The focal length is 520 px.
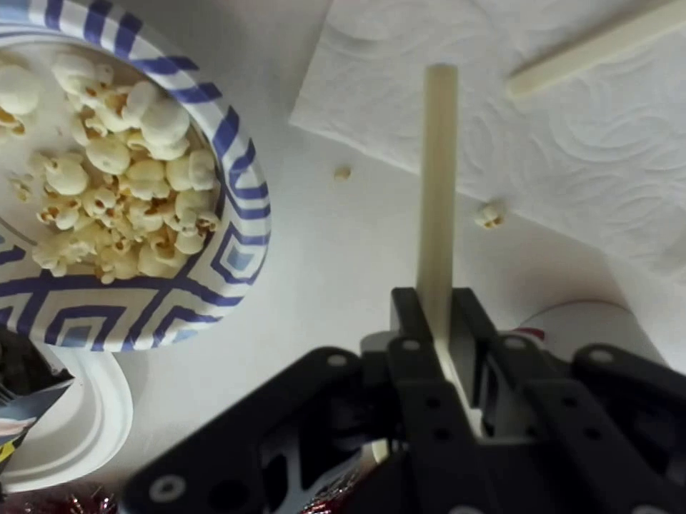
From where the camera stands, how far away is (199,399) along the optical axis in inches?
12.25

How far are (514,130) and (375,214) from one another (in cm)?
6.6

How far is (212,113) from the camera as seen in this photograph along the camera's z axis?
16.6 centimetres

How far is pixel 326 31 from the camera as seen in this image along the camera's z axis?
184 mm

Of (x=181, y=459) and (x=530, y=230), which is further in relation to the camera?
(x=530, y=230)

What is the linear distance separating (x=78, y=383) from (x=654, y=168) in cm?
31.1

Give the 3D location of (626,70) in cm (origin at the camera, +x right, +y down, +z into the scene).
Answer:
(10.3, -6.8, 19.1)

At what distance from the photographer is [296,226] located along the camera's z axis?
23.5cm

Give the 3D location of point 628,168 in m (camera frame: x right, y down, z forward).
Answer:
(0.116, -0.036, 0.214)

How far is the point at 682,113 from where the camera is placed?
0.199m

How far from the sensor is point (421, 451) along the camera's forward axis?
3.31 inches

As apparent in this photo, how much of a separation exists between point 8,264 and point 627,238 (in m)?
0.271

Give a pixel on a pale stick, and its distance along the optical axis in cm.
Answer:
(441, 179), 15.7 cm

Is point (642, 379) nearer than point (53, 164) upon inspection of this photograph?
Yes

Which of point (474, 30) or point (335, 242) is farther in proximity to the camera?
point (335, 242)

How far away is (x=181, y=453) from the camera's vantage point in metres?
0.091

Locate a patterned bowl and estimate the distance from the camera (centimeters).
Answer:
(241, 253), 20.0 centimeters

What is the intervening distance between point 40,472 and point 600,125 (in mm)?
368

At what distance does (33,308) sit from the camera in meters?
0.228
